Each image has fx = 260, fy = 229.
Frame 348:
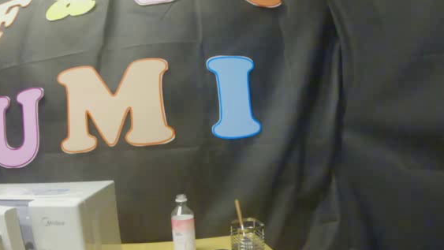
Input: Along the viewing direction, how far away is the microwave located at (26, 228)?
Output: 9.7 in
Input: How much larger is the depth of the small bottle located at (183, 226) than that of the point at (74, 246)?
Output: 13.1 in
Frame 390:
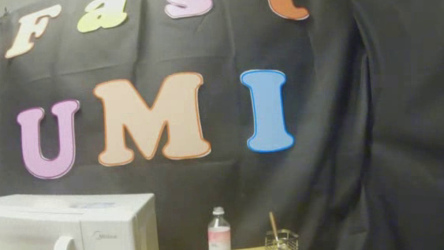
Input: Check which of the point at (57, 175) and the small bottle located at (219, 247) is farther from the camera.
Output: The point at (57, 175)
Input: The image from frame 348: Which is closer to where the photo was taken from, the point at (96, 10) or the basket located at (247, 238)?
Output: The basket located at (247, 238)
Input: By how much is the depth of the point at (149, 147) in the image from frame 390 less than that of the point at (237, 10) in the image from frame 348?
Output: 4.9 in
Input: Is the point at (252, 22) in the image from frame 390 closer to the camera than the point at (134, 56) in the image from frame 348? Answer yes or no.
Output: No
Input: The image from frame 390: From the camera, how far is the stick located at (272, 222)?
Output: 26.6 in
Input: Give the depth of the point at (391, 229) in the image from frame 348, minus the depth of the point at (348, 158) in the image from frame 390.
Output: -7.4 in
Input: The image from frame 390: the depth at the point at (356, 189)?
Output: 32.0 in
